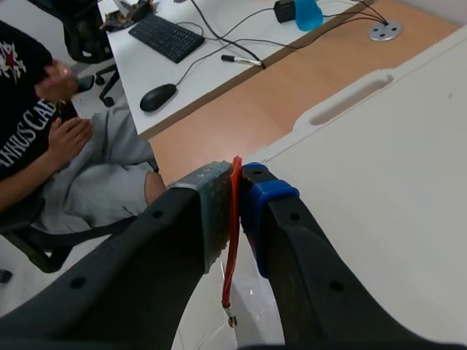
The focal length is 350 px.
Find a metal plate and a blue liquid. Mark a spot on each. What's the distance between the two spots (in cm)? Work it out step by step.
Metal plate: at (379, 32), depth ≈ 79.0 cm
Blue liquid: at (307, 12), depth ≈ 85.6 cm
Offset across the image ≈ 17.3 cm
Depth offset = 85.6 − 79.0 = 6.6 cm
Straight-line distance = √(offset across the image² + depth offset²) = √(17.3² + 6.6²) = 18.5 cm
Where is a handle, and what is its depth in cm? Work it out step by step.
Position in the image: (377, 80)
Edges: (294, 130), (392, 70)
Size in the image = √((392 − 294)² + (130 − 70)²) = 115 px
True size ≈ 12.9 cm
Depth = focal length × true size ÷ size in the image = 350 × 12.9 ÷ 115 = 39.3 cm
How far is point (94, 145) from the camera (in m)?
1.115
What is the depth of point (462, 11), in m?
0.689
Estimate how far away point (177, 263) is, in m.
0.089
